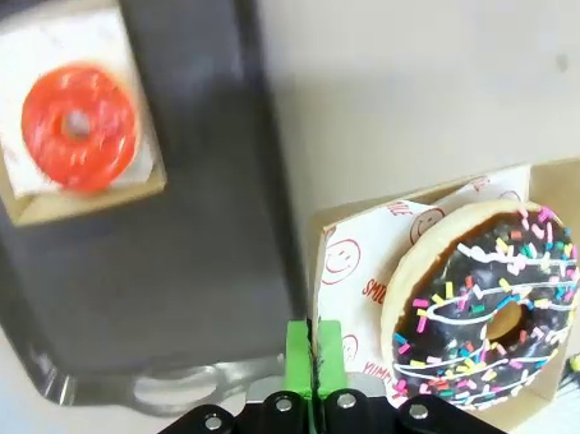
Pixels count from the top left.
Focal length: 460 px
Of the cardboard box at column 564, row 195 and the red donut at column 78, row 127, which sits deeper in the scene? red donut
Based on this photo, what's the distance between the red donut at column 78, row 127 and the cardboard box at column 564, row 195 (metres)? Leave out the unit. 0.301
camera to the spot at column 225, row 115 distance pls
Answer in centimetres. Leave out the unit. 33.3
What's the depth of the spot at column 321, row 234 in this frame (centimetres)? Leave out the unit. 13.8
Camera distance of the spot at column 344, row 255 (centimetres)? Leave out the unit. 14.6
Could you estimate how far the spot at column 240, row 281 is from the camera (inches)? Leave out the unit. 15.2
